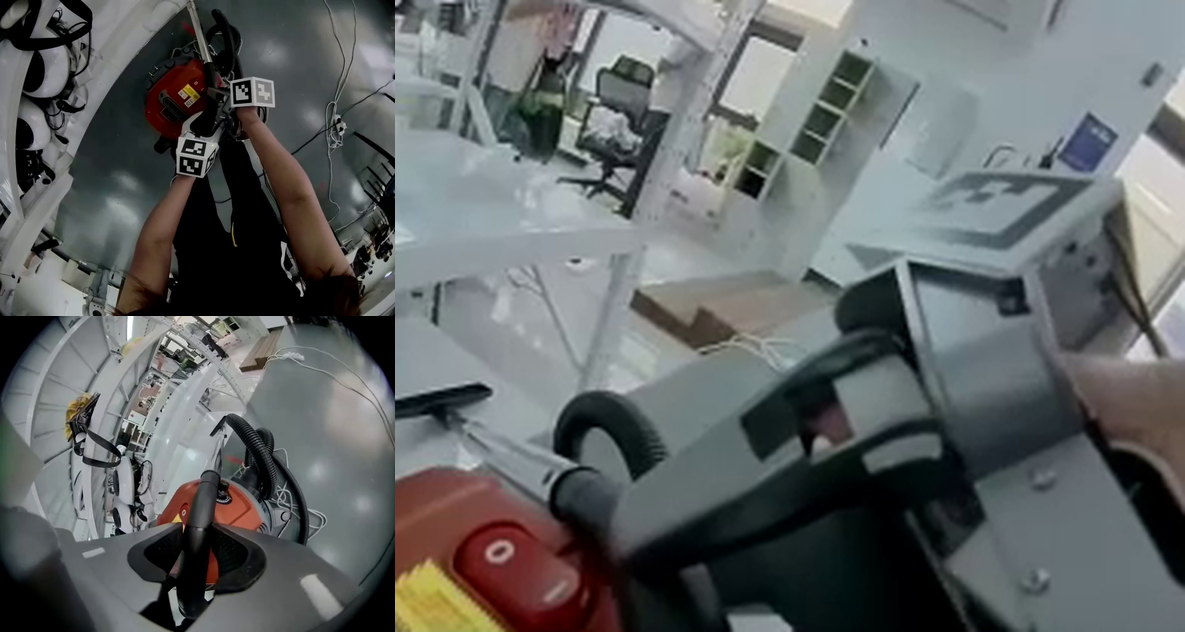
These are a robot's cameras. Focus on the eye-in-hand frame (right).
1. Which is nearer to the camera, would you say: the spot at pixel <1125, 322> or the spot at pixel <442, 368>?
the spot at pixel <1125, 322>
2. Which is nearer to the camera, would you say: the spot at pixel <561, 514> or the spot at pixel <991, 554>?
the spot at pixel <991, 554>
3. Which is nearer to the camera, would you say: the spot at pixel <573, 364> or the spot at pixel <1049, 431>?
the spot at pixel <1049, 431>
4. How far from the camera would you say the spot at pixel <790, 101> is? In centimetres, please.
around 378.1 cm
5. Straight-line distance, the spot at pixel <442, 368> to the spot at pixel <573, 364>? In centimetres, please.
around 33.6 cm
